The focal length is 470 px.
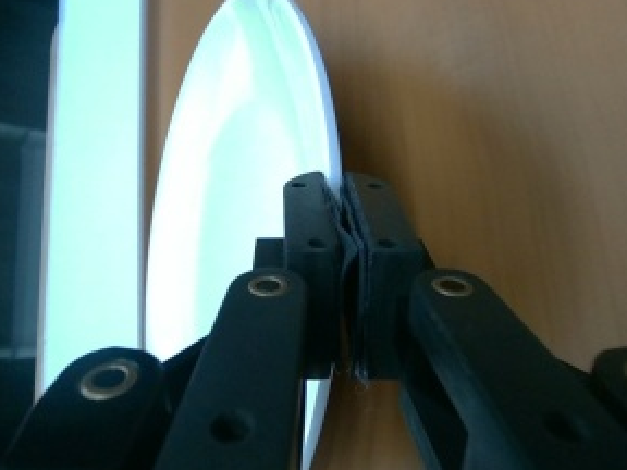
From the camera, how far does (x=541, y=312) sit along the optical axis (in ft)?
0.417

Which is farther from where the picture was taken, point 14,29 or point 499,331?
point 14,29

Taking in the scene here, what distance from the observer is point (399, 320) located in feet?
0.287

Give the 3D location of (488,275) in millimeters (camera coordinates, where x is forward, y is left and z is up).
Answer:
(138, -51, -12)

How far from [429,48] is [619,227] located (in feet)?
0.276

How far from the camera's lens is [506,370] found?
2.42 inches

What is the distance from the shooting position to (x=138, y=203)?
319mm

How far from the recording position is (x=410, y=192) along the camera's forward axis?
0.162 metres

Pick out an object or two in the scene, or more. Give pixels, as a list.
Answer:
- plate (244, 190)

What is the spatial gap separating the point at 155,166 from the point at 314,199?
20.2cm

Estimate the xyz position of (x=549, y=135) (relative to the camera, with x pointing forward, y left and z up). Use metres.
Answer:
(0.130, -0.064, 0.027)

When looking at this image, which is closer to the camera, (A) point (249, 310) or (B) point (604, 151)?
(A) point (249, 310)

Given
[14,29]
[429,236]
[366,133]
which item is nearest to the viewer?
[429,236]

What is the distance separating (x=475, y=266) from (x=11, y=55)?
194.8 cm

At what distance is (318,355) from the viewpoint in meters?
0.091

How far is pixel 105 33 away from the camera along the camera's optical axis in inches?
15.83

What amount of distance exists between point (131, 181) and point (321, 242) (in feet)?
0.902

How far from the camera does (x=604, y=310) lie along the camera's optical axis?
0.116 meters
